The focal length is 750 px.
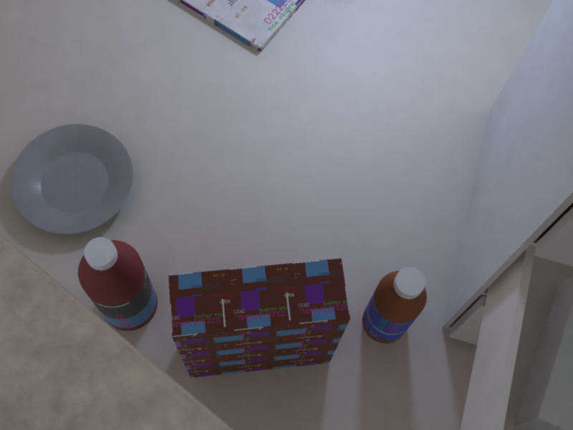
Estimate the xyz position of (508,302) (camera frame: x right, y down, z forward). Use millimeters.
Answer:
(198, 78, 673)

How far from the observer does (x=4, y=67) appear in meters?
1.027

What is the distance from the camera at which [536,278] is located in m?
0.775

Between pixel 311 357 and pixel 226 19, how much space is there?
49.3 centimetres

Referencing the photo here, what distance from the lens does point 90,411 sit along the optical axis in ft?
5.418

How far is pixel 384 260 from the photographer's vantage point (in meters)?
0.944

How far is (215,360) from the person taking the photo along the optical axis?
0.801 m

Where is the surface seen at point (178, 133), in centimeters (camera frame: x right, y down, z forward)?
(-14.3, -10.8, 99.9)

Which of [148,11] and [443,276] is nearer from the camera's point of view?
[443,276]

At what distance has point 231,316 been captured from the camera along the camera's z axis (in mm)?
692

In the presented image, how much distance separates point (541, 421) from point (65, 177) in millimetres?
632

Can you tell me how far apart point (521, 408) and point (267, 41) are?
59.9cm

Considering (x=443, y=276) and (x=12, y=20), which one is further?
(x=12, y=20)

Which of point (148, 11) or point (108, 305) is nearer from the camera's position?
point (108, 305)

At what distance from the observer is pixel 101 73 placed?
102.9cm

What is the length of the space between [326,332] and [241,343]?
8.4 centimetres

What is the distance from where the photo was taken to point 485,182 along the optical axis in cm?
89.9
